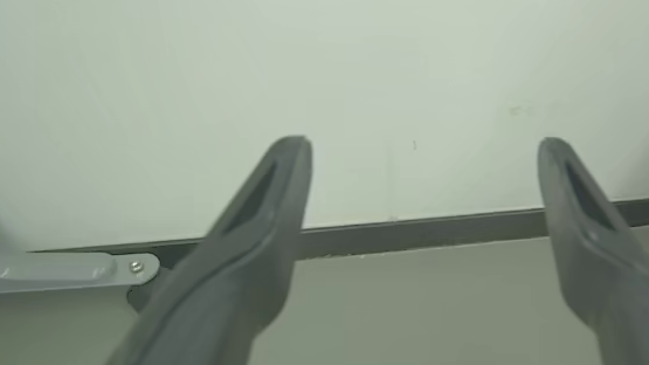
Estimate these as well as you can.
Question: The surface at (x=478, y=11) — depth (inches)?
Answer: roughly 23.1in

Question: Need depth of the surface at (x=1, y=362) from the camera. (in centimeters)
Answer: roughly 71.2cm

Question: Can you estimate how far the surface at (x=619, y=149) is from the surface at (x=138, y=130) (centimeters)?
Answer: roughly 59.3cm

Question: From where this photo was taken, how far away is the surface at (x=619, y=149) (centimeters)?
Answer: roughly 70.5cm

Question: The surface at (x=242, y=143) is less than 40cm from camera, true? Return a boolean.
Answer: false

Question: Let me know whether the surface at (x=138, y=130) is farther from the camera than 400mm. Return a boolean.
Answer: true

